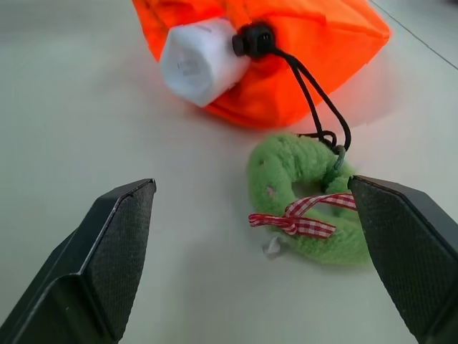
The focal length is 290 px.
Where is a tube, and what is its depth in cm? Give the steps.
Pixel: (196, 61)
Edge pixels: (166, 83), (232, 36)
Span in pixels = √((232 - 166)² + (83 - 36)²) = 81 px
Physical span ≈ 4.4 cm
Depth = focal length · physical span / span in pixels = 290 · 4.4 / 81 = 15.8 cm
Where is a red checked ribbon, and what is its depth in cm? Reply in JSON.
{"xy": [300, 219], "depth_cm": 12.3}
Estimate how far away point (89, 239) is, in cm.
6.3
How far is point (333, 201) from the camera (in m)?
0.129
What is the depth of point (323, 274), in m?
0.123
